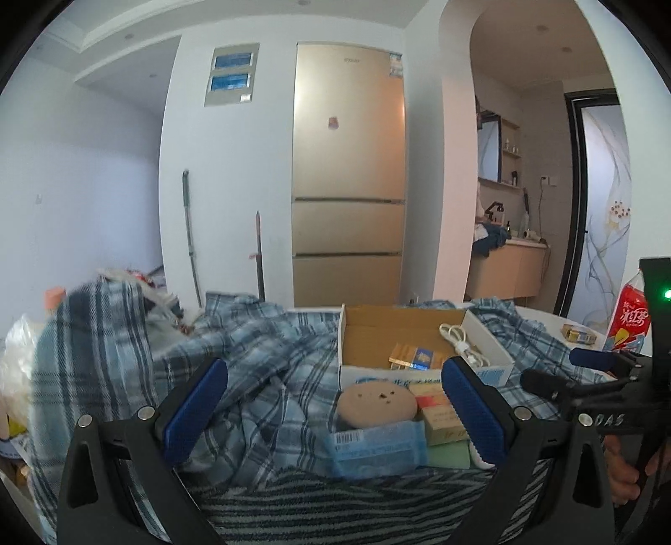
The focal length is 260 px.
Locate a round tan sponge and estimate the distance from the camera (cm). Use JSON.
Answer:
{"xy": [377, 402], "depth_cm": 23.6}

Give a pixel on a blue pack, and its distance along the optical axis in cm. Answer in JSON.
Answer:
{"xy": [377, 450], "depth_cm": 16.8}

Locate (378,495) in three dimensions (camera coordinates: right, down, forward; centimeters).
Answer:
(3.2, 15.7, 14.0)

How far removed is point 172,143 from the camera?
4.114 feet

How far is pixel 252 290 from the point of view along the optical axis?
165.3cm

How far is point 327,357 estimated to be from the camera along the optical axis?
369 millimetres

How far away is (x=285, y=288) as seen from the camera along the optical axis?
168.4 centimetres

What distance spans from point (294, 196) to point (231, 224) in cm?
66.3

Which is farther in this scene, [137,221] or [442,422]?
[137,221]

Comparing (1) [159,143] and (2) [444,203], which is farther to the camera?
(1) [159,143]

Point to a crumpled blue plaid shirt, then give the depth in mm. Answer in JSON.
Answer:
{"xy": [251, 377], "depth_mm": 271}

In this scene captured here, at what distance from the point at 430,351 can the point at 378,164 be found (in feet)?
3.090

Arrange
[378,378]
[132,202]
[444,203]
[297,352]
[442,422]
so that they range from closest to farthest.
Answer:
[442,422] < [378,378] < [297,352] < [444,203] < [132,202]

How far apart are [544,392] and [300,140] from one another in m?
1.126

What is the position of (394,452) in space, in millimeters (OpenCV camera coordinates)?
(46, 132, 165)

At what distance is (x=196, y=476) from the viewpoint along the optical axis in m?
0.140

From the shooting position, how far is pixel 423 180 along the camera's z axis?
139.5cm

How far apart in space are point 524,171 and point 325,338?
2332 millimetres

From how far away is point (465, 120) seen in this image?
3.570 ft

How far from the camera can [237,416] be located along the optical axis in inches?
8.82

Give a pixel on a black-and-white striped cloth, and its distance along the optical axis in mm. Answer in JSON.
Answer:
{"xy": [335, 503], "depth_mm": 125}
